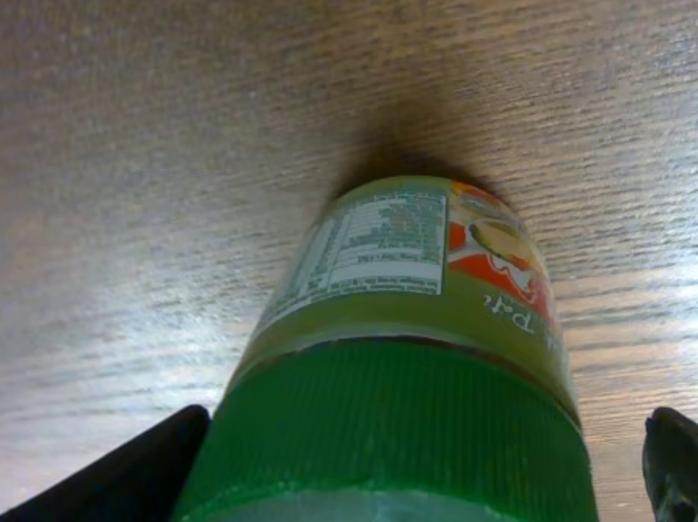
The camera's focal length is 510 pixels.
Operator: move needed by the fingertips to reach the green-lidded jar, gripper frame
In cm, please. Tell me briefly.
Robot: Should be 0.3 cm left, 2.4 cm up and 2.3 cm back.
